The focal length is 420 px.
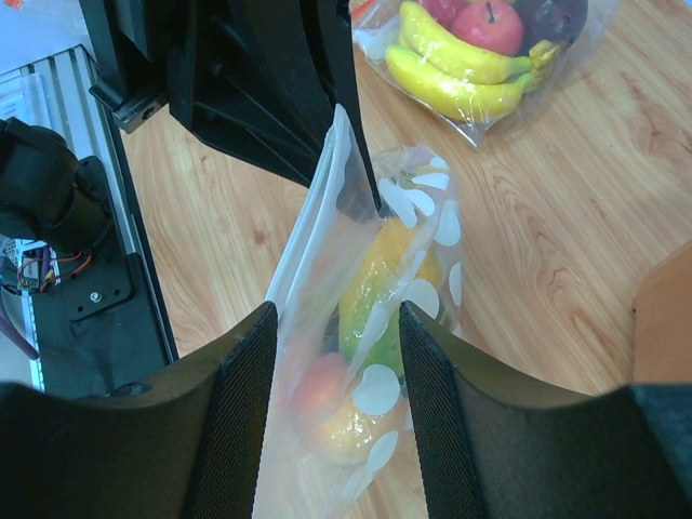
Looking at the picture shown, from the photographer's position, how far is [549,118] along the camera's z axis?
1.521 ft

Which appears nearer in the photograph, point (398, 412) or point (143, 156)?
point (398, 412)

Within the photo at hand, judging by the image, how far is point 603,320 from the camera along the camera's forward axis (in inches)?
14.80

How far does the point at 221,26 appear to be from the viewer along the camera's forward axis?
0.358ft

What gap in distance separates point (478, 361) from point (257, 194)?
0.405 metres

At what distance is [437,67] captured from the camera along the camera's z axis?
438 millimetres

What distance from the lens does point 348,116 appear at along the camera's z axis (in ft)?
0.463

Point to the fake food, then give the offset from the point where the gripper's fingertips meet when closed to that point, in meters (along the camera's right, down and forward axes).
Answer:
(374,283), offset (0.017, -0.008, 0.053)

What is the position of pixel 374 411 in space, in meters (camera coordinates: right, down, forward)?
(0.019, 0.087, 0.237)

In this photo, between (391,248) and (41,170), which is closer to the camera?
(391,248)

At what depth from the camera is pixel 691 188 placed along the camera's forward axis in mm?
415

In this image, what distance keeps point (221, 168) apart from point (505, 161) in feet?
1.043

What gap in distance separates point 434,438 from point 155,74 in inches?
5.53

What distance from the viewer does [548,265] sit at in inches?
15.78

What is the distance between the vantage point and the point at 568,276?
0.395 metres

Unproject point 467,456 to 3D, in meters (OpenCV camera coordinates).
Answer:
(0.021, 0.034, 0.070)

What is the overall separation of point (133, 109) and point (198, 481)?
0.123m

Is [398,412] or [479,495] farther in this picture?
[398,412]
